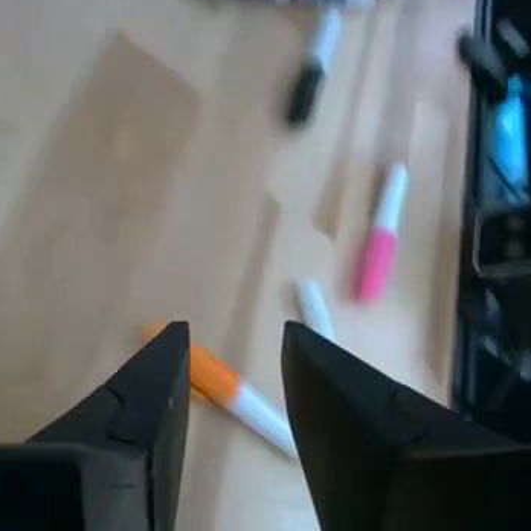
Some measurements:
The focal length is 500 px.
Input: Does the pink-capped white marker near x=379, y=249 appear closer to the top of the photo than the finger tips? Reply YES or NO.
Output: YES
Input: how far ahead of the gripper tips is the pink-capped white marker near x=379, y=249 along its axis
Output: About 12.8cm
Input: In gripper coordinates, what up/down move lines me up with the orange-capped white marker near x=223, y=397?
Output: Down by 5.0cm
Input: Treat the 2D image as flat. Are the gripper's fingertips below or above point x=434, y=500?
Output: Above
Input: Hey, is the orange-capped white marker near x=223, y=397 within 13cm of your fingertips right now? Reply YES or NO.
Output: YES
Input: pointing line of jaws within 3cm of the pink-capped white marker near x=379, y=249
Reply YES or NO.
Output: NO
